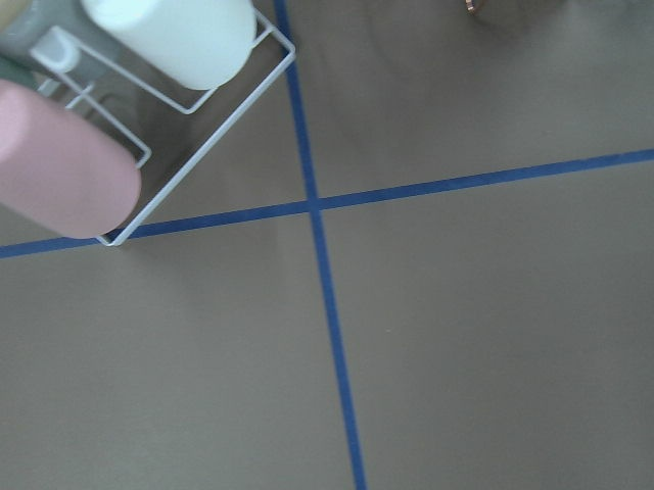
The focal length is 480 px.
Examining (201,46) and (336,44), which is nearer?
(201,46)

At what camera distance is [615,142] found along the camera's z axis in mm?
369

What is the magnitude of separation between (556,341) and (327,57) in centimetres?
29.2

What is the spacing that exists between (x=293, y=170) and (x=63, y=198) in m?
0.17

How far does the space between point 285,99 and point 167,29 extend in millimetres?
139

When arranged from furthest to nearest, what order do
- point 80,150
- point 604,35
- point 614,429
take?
1. point 614,429
2. point 604,35
3. point 80,150

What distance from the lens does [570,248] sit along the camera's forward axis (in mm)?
377

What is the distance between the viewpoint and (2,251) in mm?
398

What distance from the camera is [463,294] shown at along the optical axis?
38.4cm

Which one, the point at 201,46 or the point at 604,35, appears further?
the point at 604,35

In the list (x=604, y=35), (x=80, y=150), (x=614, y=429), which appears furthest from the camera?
(x=614, y=429)

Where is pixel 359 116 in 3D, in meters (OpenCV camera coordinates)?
(0.025, -0.104, 0.376)

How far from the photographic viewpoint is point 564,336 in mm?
383

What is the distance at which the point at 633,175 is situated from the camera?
370mm

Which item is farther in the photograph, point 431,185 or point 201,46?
point 431,185

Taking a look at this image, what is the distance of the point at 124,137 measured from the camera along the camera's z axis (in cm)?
38.5

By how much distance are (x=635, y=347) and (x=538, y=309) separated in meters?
0.08

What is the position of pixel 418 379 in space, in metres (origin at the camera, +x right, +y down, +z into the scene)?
(0.075, 0.109, 0.392)

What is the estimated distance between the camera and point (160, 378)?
0.40 m

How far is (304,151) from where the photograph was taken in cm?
38.0

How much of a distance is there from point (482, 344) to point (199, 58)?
297 millimetres

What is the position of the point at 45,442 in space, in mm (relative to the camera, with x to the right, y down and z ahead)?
(-245, 170, 411)

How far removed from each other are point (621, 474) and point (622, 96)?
1.006 feet
